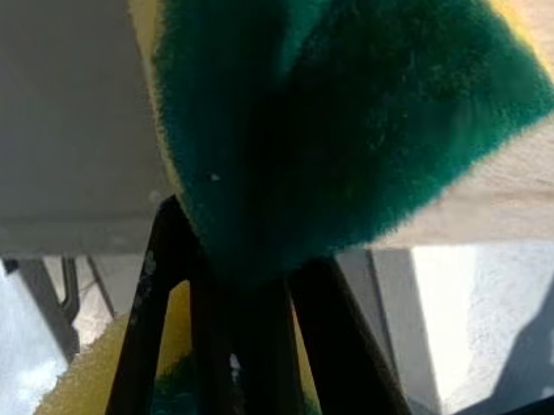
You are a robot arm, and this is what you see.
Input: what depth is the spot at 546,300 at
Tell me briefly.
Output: Around 23.8 inches.
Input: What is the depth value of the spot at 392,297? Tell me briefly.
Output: About 21.6 inches from the camera.
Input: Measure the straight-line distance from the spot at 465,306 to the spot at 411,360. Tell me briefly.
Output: Estimated: 1.9 inches.
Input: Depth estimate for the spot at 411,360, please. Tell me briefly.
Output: The camera is 22.3 inches from the spot at 411,360.
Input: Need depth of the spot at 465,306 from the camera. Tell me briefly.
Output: About 21.8 inches from the camera.
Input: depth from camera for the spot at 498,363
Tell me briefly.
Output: About 23.3 inches.
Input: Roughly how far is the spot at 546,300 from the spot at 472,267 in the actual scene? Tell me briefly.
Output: Best guess: 3.5 inches.
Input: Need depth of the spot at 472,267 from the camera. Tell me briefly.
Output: That's 21.5 inches.
